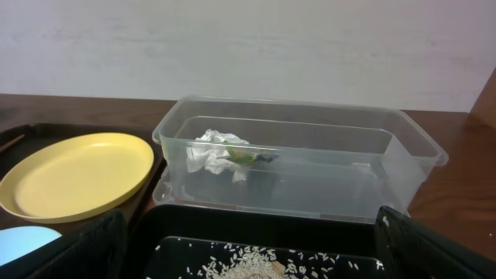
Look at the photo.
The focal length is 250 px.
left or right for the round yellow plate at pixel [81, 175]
left
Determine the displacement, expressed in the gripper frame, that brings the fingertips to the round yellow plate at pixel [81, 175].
Left by 0.238 m, down by 0.127 m and forward by 0.231 m.
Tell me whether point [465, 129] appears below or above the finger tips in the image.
Above.
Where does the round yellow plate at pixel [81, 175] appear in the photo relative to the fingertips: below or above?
Above.
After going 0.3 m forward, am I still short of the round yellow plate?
No.
